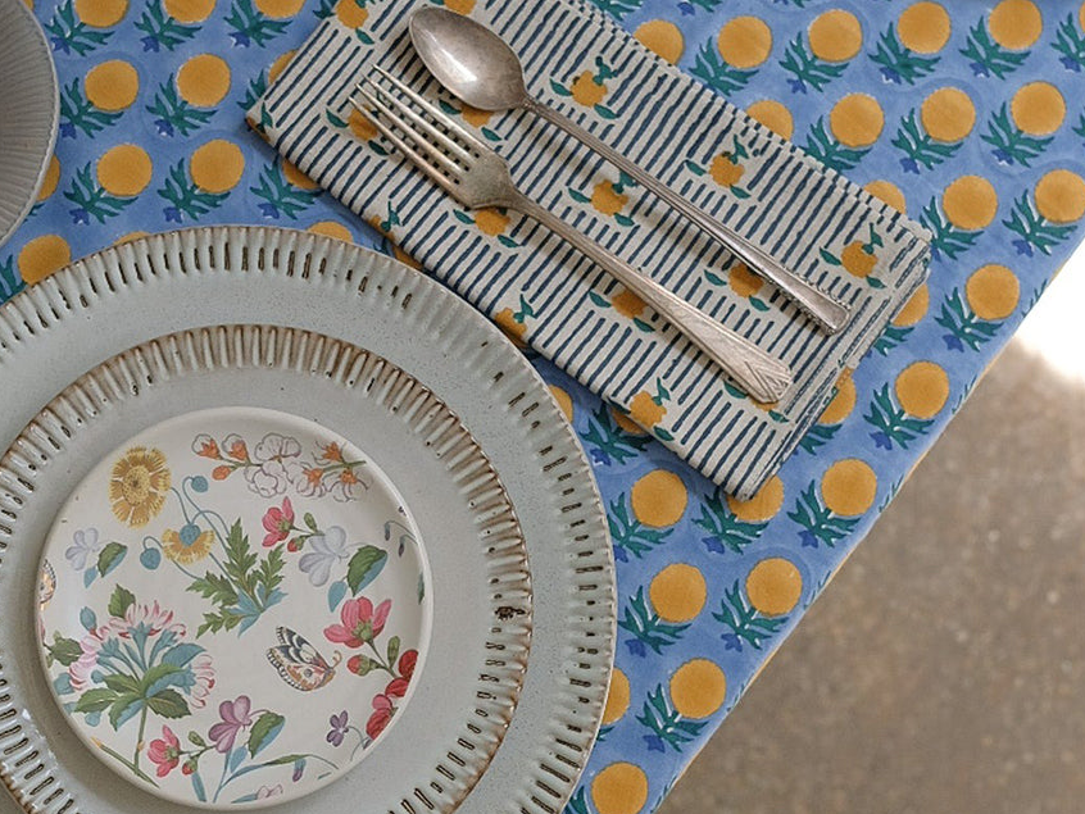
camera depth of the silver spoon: 36.0 in
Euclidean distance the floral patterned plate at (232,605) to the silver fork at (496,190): 6.9 in
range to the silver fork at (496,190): 35.5 in
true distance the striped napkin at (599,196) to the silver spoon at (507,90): 2.0 in
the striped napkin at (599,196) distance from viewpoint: 35.9 in
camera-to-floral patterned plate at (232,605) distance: 33.7 in
